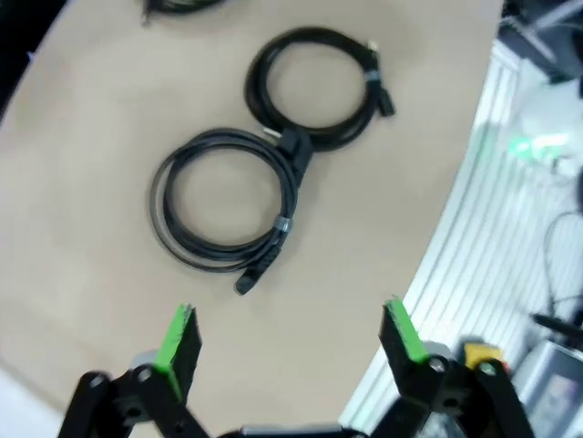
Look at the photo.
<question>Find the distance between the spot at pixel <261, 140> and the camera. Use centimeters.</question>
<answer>32.6 centimeters</answer>
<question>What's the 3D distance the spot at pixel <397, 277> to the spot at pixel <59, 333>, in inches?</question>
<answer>17.1 inches</answer>
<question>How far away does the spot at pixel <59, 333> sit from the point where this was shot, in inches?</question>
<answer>13.3 inches</answer>
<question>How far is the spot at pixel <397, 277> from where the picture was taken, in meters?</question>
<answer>0.371 meters</answer>
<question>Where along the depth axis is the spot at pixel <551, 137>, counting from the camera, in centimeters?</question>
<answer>46.6 centimeters</answer>
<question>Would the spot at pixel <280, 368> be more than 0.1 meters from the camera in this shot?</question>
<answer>yes</answer>
